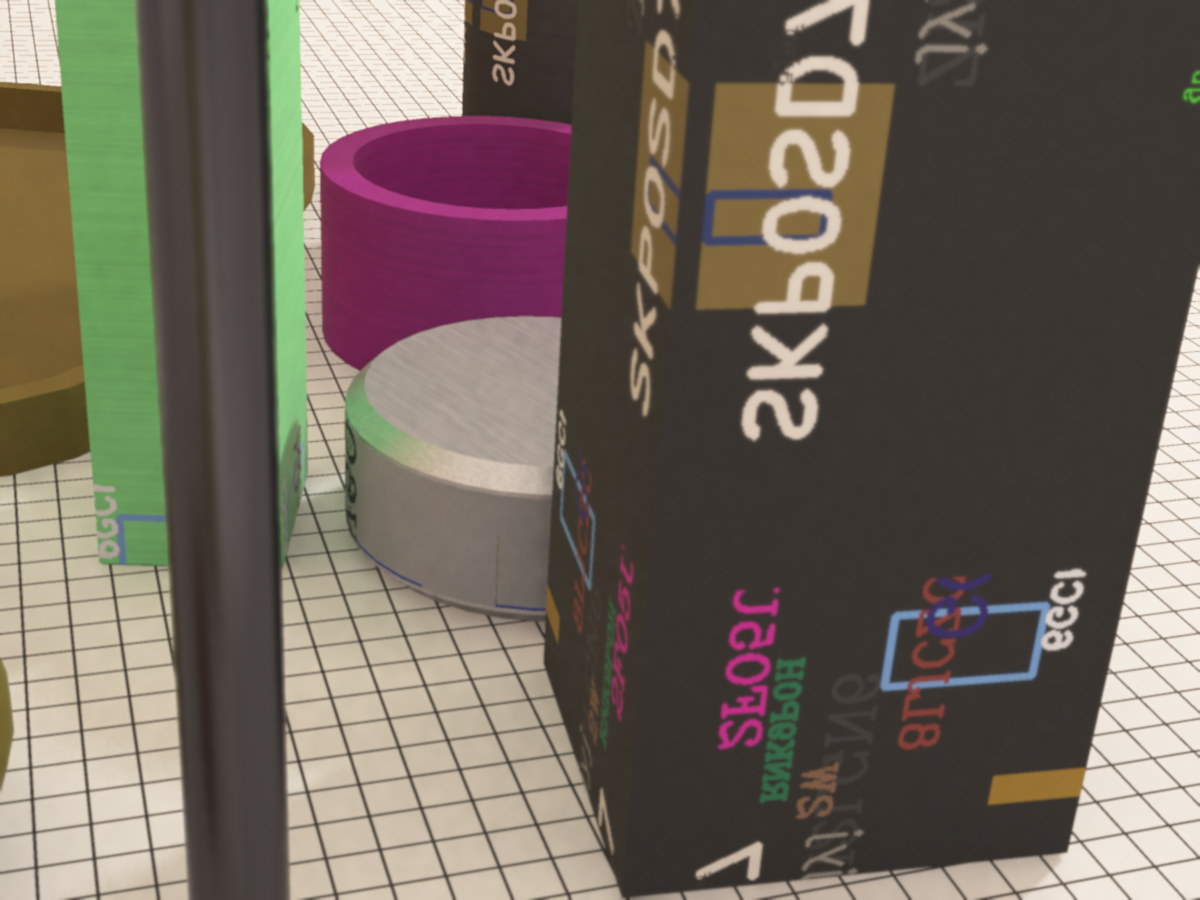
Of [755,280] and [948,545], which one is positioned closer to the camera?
[755,280]

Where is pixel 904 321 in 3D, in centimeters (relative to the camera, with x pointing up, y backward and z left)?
(1.8, -23.9, -4.2)

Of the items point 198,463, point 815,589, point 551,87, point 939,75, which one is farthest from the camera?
point 551,87

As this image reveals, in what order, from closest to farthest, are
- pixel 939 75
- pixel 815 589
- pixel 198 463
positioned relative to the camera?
pixel 198 463 → pixel 939 75 → pixel 815 589

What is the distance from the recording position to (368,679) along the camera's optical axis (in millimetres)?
327

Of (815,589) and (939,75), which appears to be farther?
(815,589)

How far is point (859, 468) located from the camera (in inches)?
9.76

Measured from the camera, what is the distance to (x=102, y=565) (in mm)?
358

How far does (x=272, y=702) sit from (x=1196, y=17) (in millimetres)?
147

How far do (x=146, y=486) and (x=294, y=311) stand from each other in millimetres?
47

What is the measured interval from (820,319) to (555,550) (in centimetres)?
9.6

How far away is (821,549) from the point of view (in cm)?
25.3

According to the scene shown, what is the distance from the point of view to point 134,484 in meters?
0.349

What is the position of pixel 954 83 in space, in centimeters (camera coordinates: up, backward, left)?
(4.8, -22.4, -4.6)

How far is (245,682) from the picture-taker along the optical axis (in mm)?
185

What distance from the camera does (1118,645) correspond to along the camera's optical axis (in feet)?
1.159

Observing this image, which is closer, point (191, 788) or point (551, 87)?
point (191, 788)

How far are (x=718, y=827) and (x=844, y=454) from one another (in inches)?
2.61

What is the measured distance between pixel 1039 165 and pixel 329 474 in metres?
0.212

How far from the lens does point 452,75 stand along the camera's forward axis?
734 mm

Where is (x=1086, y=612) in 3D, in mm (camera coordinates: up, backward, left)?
(-25, -269, -76)

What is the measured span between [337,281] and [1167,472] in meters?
0.216

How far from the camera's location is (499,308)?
0.432m
